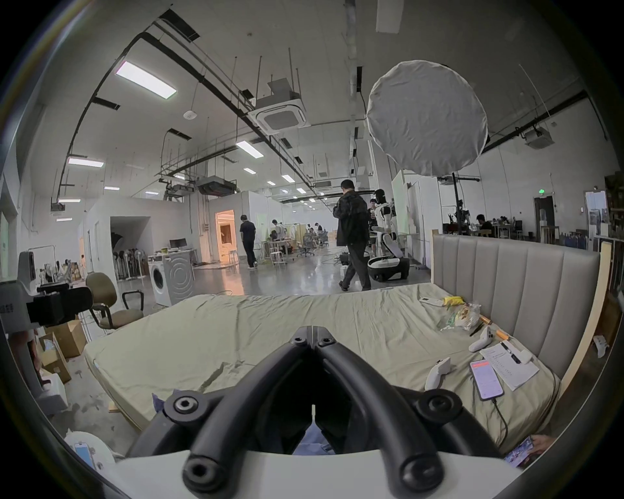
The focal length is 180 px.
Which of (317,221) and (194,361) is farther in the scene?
(317,221)

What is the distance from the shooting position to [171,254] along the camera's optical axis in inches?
89.77

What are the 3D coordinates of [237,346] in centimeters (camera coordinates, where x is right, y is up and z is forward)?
(-31.0, -40.3, 65.6)

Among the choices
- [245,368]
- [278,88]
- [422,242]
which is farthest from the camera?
[278,88]

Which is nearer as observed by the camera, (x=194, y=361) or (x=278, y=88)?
(x=194, y=361)

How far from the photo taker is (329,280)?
3563mm

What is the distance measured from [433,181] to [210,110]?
638.5cm

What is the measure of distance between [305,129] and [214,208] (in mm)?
5193

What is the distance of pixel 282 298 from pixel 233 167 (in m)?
8.32

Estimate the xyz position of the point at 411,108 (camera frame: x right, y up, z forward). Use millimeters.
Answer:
(621, 885, 824)

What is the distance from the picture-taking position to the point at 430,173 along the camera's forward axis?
1.11m

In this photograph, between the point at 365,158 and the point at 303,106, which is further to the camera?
the point at 365,158

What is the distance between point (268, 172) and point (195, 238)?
4463 mm

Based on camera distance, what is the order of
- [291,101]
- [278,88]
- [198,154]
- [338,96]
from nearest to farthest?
[291,101] → [278,88] → [338,96] → [198,154]

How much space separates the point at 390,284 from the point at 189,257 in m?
3.29

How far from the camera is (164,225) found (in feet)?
19.29

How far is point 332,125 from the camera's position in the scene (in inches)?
242.64

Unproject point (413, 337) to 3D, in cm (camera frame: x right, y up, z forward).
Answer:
(39.8, -34.4, 60.3)

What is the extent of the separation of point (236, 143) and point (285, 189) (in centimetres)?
412.4

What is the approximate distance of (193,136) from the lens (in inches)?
206.06

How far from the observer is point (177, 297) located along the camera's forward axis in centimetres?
233.0

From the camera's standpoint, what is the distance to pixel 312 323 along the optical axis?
33.38 inches

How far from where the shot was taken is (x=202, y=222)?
7.13 meters
